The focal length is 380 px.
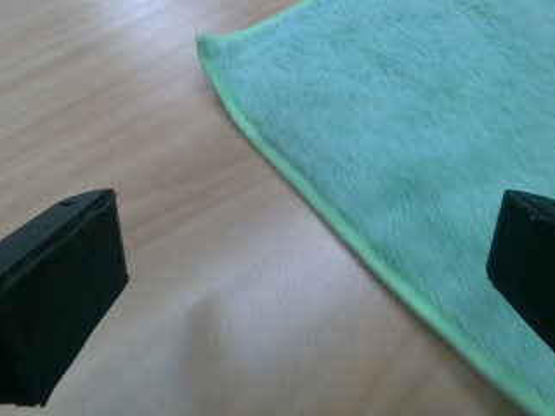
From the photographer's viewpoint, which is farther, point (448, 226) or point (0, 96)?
point (0, 96)

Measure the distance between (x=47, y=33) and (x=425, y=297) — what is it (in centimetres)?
23.0

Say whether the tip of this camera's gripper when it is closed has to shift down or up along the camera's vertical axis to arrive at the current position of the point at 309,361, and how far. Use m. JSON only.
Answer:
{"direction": "down", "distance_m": 0.048}

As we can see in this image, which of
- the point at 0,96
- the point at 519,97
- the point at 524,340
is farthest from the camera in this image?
the point at 0,96

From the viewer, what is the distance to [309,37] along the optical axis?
19.1 centimetres

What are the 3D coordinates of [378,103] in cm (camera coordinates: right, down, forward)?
(4.6, -4.7, 16.8)

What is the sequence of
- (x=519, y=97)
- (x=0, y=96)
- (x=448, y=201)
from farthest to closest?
(x=0, y=96), (x=519, y=97), (x=448, y=201)

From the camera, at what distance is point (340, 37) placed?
7.46 inches

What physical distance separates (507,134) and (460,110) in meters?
0.022

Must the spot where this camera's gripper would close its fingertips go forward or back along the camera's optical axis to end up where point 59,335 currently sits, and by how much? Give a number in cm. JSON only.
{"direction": "back", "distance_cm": 4.6}

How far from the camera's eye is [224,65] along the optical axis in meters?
0.186

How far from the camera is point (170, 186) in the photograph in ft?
0.512

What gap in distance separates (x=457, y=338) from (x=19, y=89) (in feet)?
0.733

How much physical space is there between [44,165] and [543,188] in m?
0.208

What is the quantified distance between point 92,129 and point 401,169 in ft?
0.453

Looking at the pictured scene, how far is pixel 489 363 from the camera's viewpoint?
118mm

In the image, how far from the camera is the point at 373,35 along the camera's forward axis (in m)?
0.188

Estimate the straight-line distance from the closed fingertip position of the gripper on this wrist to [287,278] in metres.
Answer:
0.034

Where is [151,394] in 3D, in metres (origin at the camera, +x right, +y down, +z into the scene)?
(-0.041, 0.060, 0.121)

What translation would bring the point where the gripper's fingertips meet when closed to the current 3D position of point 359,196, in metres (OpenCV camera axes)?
(0.021, -0.006, 0.036)

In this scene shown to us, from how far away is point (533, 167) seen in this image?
14.9 cm

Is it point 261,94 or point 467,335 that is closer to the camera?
point 467,335

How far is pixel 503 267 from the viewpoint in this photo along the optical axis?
0.083 m

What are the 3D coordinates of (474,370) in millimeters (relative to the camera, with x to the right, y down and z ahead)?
(62, 51, 118)

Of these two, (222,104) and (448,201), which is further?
(222,104)

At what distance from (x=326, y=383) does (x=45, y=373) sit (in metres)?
0.083

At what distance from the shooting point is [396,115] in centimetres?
16.5
